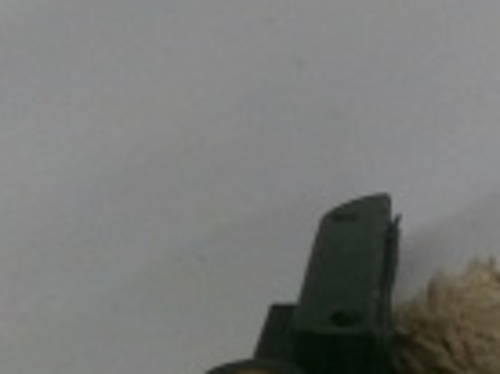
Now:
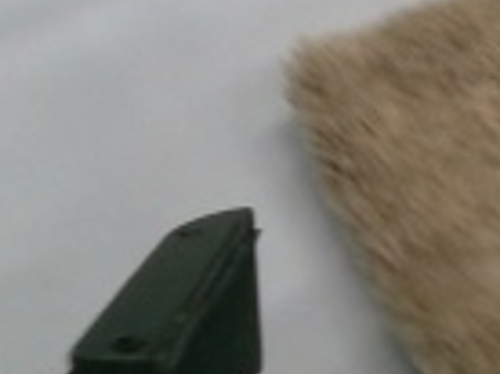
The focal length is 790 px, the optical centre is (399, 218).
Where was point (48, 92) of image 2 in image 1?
out of view
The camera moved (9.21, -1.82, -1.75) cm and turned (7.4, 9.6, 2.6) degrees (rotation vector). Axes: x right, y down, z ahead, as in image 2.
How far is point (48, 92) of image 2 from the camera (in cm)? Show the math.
Same point in image 1: out of view, so can't triangulate
Depth ~ 17.4 cm
